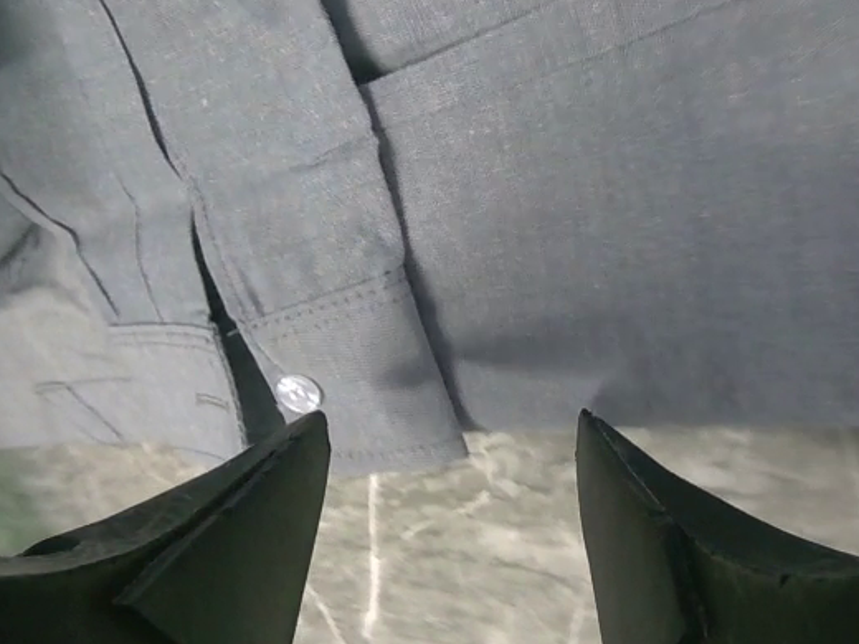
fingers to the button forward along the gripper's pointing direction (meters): 0.019
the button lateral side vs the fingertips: left
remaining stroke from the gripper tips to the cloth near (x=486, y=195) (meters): 0.033
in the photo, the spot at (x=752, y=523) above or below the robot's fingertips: below
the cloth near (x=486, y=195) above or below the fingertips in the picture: above
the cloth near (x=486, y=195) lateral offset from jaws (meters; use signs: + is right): 0.008
